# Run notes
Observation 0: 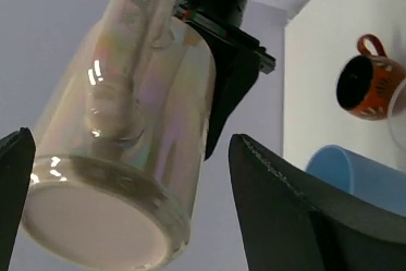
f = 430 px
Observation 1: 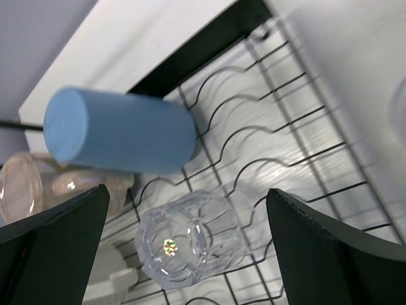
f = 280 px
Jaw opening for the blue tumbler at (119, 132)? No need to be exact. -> around 68 millimeters
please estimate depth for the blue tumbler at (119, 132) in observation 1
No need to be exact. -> around 231 millimeters
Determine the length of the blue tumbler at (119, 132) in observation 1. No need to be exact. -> around 146 millimeters
